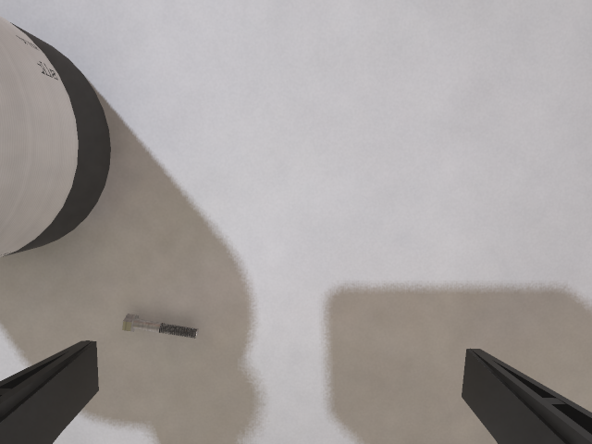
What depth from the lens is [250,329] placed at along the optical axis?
4.03 inches

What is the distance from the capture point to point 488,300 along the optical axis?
10.3 cm

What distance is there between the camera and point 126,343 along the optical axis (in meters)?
0.10

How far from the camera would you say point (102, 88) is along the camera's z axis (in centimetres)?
9.3

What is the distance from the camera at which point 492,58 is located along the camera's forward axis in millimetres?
94

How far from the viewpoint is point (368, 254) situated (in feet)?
0.33

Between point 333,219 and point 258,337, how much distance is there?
1.67 inches

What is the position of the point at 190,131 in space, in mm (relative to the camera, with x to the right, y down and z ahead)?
(-30, -25, 95)

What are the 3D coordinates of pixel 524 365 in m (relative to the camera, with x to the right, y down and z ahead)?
(0.072, 0.045, 0.106)

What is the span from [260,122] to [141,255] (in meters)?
0.05

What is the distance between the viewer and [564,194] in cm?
9.9

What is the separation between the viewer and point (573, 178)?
0.324 ft

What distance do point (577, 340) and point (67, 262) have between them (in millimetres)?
157
